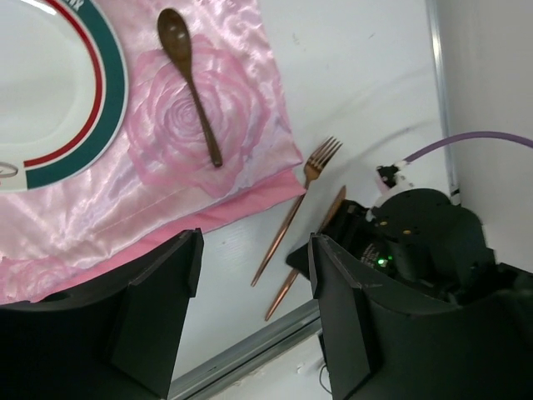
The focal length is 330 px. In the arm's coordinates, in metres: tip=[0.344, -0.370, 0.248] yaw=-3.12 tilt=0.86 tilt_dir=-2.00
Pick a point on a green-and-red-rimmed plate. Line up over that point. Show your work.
Green-and-red-rimmed plate: pixel (50, 92)
Where the gripper would land: (167, 194)
Error right in the image ~ -0.099 m
Error up in the image ~ 0.095 m
Image right, in the arm's axes = (cos(yaw), sin(yaw)) = (cos(-3.12), sin(-3.12)) = (-1.000, -0.022)
Image up, in the arm's axes = (-sin(yaw), cos(yaw)) = (0.022, -1.000)
Move = error right * image right + error up * image up = -0.099 * (-1.000, -0.022) + 0.095 * (0.022, -1.000) = (0.101, -0.093) m
New position = tip + move = (0.344, -0.370) + (0.101, -0.093) = (0.445, -0.463) m
Length of the move = sqrt(0.101**2 + (-0.093)**2) = 0.137 m
Lined up before the move (within 0.02 m)? 0.137 >= 0.02, so no
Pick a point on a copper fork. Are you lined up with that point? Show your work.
Copper fork: pixel (296, 208)
Where the gripper would land: (167, 194)
Error right in the image ~ 0.162 m
Error up in the image ~ -0.027 m
Image right, in the arm's axes = (cos(yaw), sin(yaw)) = (cos(-3.12), sin(-3.12)) = (-1.000, -0.022)
Image up, in the arm's axes = (-sin(yaw), cos(yaw)) = (0.022, -1.000)
Move = error right * image right + error up * image up = 0.162 * (-1.000, -0.022) + (-0.027) * (0.022, -1.000) = (-0.163, 0.023) m
New position = tip + move = (0.344, -0.370) + (-0.163, 0.023) = (0.181, -0.347) m
Length of the move = sqrt((-0.163)**2 + 0.023**2) = 0.165 m
Lined up (within 0.02 m)? 0.165 >= 0.02, so no
